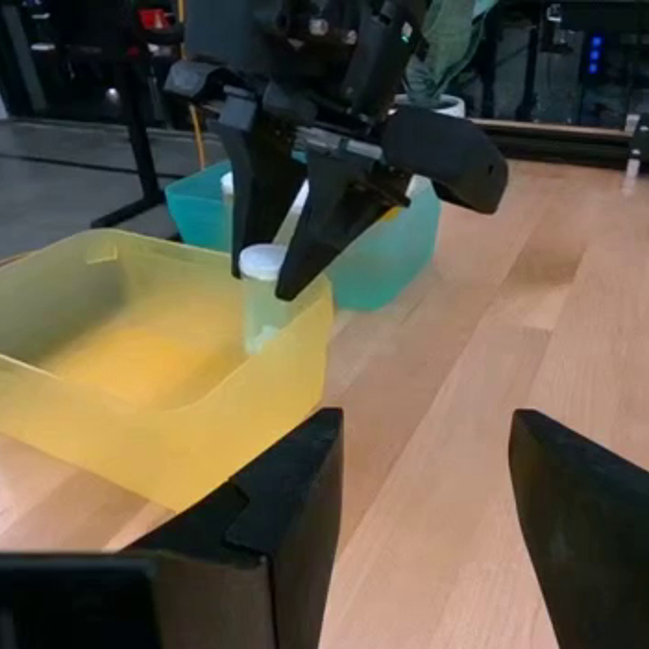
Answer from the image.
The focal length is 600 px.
1. Left or right: which way must the jaws travel to line up with the yellow bin at (x=85, y=344)?
Left
2. Along the approach axis, how far is the yellow bin at (x=85, y=344) ahead of the jaws? I need it in centimeters.
26.4 cm
3. Find the depth of the teal bin at (x=381, y=261). I need it in centimeters.
39.3 cm
4. teleop check: sideways distance from claw to the teal bin at (x=381, y=261)? I need it in centimeters.
Left: 0.6 cm
